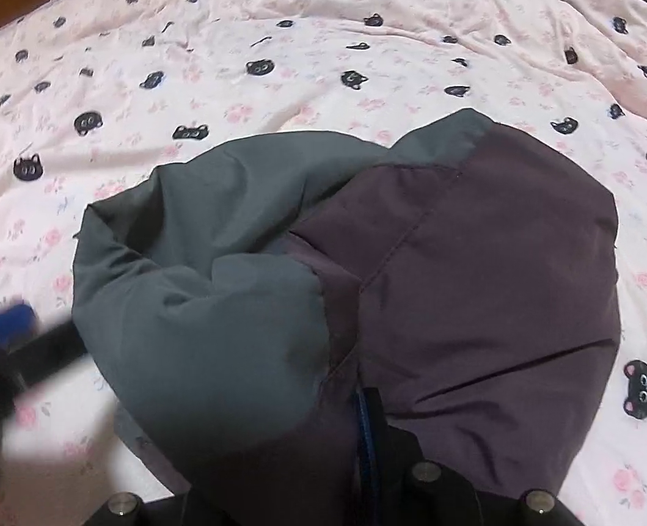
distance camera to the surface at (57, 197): 255 mm.
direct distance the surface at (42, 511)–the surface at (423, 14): 720 mm.
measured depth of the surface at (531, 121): 329 mm.
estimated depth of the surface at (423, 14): 508 mm.
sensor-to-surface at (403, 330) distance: 118 mm.
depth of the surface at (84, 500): 118 mm.
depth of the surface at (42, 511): 111 mm.
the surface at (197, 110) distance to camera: 330 mm.
